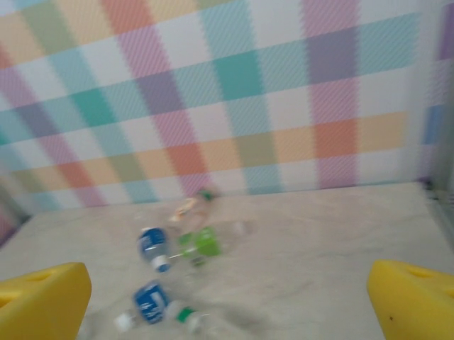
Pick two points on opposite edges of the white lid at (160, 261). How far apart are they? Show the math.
Real size: about 3.6 cm
Edge pixels: (152, 266), (168, 258)
Size in the image = sqrt((168 - 152)^2 + (266 - 258)^2) = 18 px
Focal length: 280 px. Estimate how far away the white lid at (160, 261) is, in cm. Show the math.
Distance = focal length * real size / size in the image = 280 * 3.6 / 18 = 56.0 cm
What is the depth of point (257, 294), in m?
0.50
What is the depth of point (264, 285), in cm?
50.5
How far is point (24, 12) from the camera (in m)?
0.54
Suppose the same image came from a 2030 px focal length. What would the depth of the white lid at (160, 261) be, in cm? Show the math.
Distance = focal length * real size / size in the image = 2030 * 3.6 / 18 = 406.0 cm
